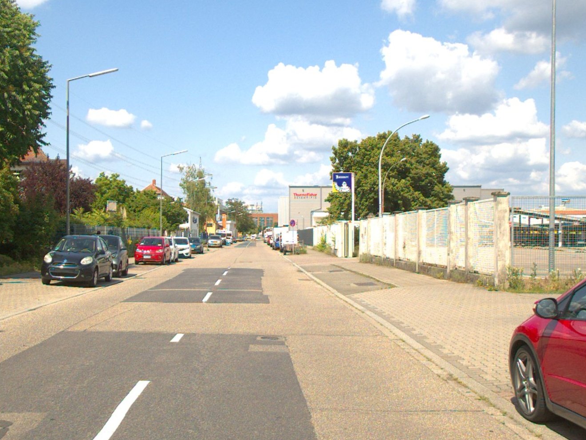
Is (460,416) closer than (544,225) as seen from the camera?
Yes

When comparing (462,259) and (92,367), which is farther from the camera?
(462,259)

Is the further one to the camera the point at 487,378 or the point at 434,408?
the point at 487,378

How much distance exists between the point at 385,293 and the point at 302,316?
5.55 meters

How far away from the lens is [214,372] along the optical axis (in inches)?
315

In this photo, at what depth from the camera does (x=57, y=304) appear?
15594 millimetres

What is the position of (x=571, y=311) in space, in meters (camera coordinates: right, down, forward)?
(2.15, 0.67, 5.68)

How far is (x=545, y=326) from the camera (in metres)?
6.02

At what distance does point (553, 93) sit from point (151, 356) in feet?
45.8

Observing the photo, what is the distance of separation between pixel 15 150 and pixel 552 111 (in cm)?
2076

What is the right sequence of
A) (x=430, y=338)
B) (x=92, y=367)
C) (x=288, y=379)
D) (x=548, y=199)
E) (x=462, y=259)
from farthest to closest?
(x=462, y=259)
(x=548, y=199)
(x=430, y=338)
(x=92, y=367)
(x=288, y=379)

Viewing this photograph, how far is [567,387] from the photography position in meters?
5.59

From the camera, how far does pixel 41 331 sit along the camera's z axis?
11.2 meters

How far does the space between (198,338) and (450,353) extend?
365 centimetres

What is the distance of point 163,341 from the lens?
10257 millimetres

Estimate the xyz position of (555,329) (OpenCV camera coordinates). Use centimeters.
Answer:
(208, 83, 582)

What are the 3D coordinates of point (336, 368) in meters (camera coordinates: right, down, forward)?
(0.51, 1.66, 8.40)

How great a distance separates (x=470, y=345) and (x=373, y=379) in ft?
8.90

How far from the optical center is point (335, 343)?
1045cm

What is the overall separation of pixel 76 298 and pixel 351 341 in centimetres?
911

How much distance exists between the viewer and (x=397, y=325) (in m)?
12.3

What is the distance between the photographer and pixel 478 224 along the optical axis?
20.8 meters

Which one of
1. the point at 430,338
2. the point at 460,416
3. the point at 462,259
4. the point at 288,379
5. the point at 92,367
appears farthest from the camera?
the point at 462,259
